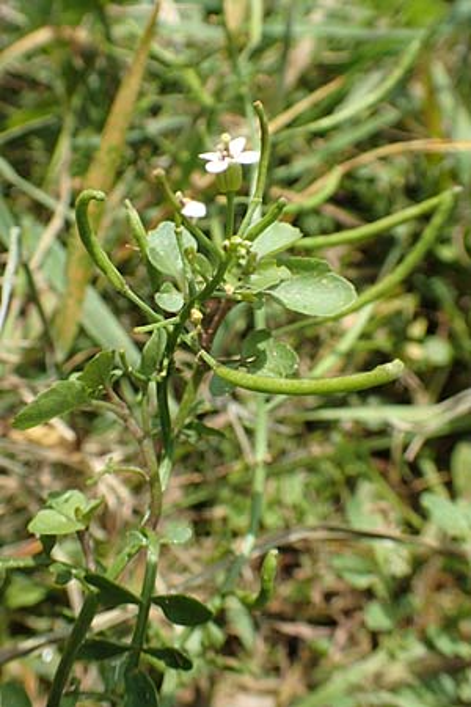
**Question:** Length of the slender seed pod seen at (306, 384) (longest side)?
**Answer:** 0.7 inches.

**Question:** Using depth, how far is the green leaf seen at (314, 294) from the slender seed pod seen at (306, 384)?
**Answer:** 0.4 inches.

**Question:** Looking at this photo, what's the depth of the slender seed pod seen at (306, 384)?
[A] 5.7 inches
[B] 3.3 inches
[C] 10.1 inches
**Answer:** A

